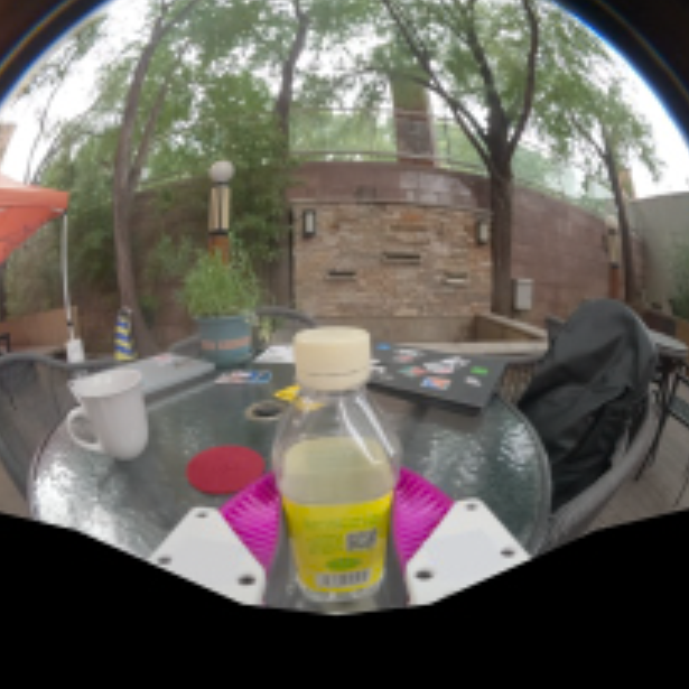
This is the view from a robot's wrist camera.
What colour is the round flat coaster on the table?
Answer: Red
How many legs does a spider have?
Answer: A spider has eight legs.
Ranking the surface at (196, 290) and the surface at (304, 102) by distance from the camera, which comes out farther?
Answer: the surface at (304, 102)
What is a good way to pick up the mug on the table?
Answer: By its handle, keeping it level
Find the distance between the spot at (223, 297) and the camera. Answer in m.
Answer: about 0.62 m
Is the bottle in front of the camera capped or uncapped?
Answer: The bottle has its cap on.
From where the camera stands, is the white mug at (109, 418) or the brick wall at (398, 243) closer?
Answer: the white mug
